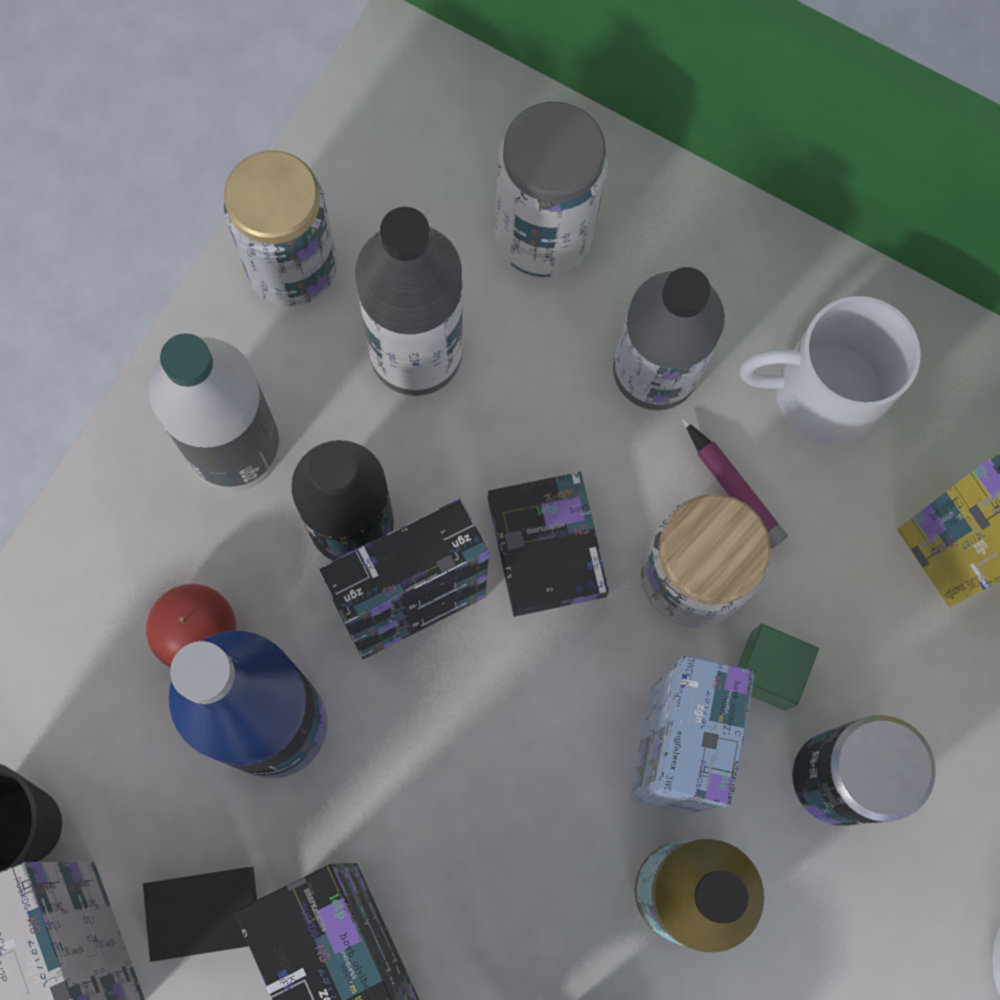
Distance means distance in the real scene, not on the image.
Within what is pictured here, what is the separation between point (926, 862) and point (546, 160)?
55.0 cm

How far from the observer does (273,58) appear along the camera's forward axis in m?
2.155

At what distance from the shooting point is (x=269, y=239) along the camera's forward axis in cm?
100.2

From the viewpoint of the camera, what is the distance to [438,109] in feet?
3.811

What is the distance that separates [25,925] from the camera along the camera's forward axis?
847mm

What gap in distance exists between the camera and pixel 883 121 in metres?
0.988

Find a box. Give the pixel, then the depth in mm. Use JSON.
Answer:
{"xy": [409, 578], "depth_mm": 905}

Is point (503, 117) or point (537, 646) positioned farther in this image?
point (503, 117)

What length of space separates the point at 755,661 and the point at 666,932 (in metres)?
0.198

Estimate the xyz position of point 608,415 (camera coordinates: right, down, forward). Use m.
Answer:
(0.081, -0.063, 1.106)

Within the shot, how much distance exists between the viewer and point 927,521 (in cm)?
103.1

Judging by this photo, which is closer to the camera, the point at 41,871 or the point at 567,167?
the point at 41,871

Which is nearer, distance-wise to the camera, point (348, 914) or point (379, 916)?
point (348, 914)

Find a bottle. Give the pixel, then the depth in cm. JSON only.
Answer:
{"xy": [215, 412], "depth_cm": 93.6}

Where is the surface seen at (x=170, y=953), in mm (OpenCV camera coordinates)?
(-218, 300, 983)

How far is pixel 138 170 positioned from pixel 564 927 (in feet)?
4.729

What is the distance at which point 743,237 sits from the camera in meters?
1.142

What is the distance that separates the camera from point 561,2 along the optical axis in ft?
3.495

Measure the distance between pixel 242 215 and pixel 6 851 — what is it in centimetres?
46.3
